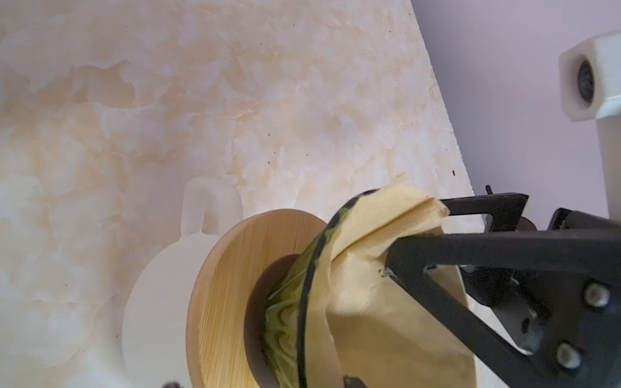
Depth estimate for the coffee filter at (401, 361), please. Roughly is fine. approximately 15 cm
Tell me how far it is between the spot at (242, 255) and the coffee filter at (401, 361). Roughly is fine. approximately 8 cm
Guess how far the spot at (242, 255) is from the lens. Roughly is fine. approximately 15 cm
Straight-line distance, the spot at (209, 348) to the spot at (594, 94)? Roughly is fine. approximately 18 cm
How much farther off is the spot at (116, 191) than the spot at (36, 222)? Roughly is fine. approximately 3 cm
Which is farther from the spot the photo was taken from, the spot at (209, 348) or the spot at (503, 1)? the spot at (503, 1)
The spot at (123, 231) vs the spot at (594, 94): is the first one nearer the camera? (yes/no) no
